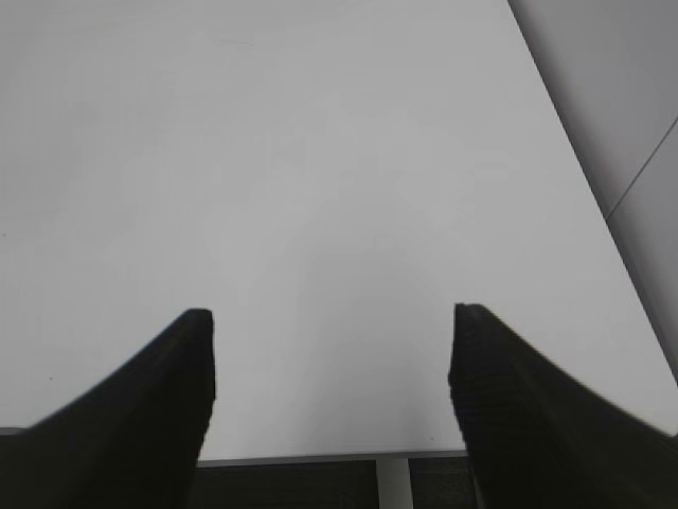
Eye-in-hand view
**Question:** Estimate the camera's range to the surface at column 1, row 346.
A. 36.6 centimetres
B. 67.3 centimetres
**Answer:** A. 36.6 centimetres

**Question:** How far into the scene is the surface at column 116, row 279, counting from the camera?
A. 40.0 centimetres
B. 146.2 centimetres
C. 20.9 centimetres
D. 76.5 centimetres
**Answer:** A. 40.0 centimetres

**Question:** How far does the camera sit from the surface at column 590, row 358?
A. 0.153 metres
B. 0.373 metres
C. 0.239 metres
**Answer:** B. 0.373 metres

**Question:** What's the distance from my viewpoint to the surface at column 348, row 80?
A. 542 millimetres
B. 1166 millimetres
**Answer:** A. 542 millimetres

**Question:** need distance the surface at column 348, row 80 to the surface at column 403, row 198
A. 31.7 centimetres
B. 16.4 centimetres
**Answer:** B. 16.4 centimetres

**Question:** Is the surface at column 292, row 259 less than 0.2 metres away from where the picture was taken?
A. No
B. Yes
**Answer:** A. No

